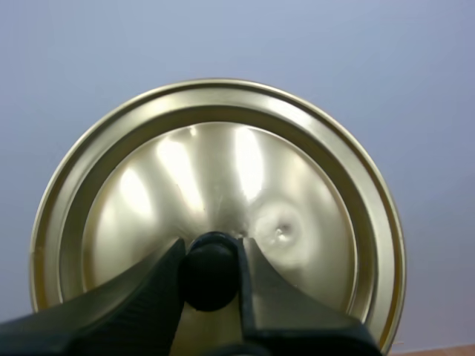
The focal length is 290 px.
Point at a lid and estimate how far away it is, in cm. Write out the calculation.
Position in the image: (238, 159)
Edges: (49, 184), (399, 226)
Size in the image = √((399 - 49)² + (226 - 184)²) = 353 px
Actual size ≈ 17.3 cm
Depth = focal length · actual size / size in the image = 290 · 17.3 / 353 = 14.2 cm
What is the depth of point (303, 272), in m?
0.147
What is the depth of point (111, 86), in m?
0.296
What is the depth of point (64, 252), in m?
0.144
